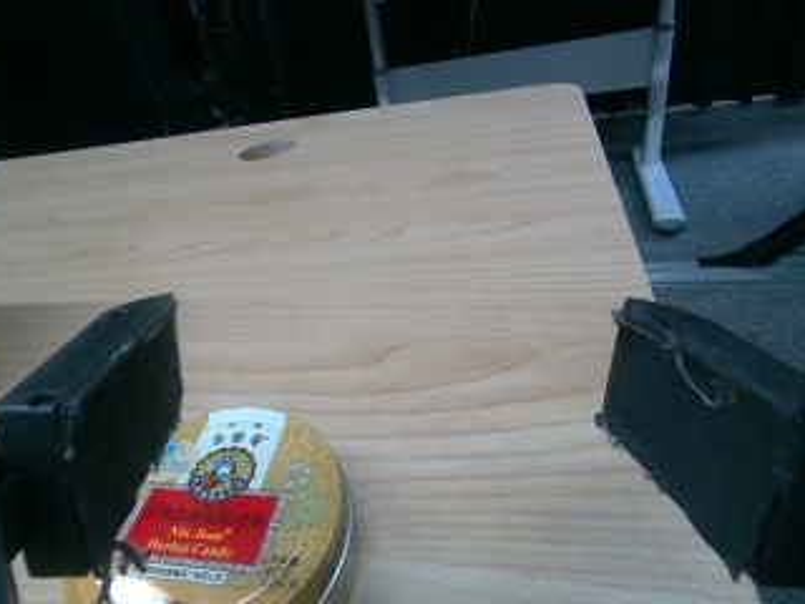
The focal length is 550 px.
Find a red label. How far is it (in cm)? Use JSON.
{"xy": [184, 529], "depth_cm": 13.3}
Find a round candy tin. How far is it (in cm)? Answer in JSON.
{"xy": [237, 529], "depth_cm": 13.0}
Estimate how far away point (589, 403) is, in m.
0.17
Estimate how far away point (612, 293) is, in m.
0.21
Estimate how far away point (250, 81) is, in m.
1.92
